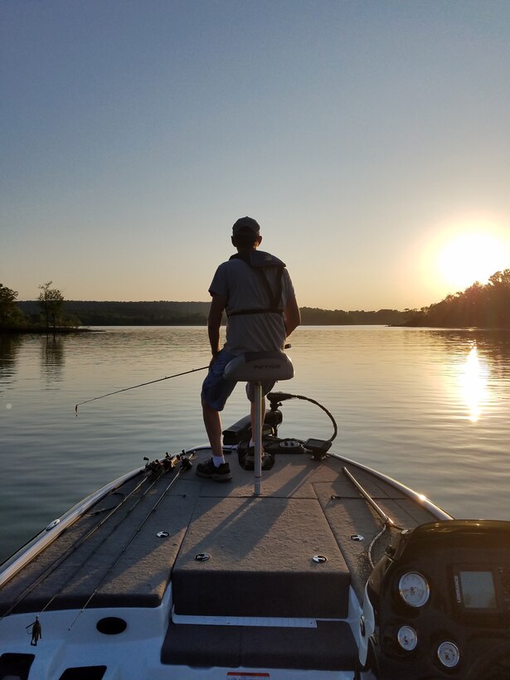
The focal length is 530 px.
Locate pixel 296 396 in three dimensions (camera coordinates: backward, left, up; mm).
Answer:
(-6879, -537, -735)

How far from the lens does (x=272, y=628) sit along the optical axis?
9.55 feet

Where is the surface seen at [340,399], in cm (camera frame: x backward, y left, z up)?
(-1877, -302, -209)

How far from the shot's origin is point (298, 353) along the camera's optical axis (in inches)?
1747

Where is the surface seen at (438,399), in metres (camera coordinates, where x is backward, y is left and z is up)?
(-18.98, -6.55, -2.12)

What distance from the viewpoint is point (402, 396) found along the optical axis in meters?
19.2

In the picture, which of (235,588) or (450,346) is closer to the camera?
(235,588)

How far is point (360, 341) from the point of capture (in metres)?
72.8

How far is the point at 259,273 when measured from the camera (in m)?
4.56

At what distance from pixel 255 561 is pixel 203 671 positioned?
655 millimetres

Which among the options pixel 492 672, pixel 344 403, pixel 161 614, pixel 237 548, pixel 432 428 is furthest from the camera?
pixel 344 403

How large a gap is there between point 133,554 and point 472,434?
448 inches

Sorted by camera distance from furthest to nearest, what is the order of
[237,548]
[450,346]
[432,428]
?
1. [450,346]
2. [432,428]
3. [237,548]

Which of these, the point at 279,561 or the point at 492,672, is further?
the point at 279,561

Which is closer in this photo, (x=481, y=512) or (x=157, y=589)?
(x=157, y=589)

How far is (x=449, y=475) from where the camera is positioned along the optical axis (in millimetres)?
9516

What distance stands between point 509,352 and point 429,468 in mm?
42358

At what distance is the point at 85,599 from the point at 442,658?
1763 mm

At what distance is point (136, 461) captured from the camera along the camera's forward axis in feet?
33.7

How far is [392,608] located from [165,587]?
1285 mm

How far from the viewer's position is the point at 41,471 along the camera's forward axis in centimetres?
927

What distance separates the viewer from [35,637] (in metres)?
2.58

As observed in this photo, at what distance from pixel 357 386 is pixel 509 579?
2035cm
